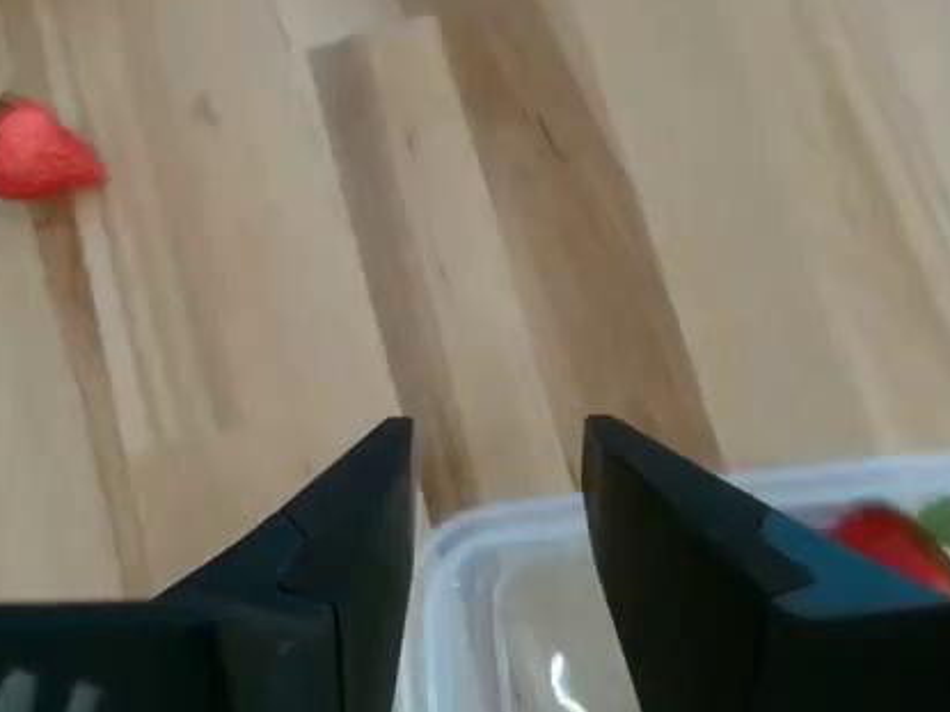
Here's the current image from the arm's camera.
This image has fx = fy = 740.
1. What left-right and up-down translation of the end effector aligns it with the small red strawberry at pixel [35, 161], leaving depth alone in metres? No need to be exact.
left by 0.13, up by 0.02
2. how much further forward from the gripper tips to the small red strawberry at pixel [35, 161]
[metres] No need to be exact.
0.13
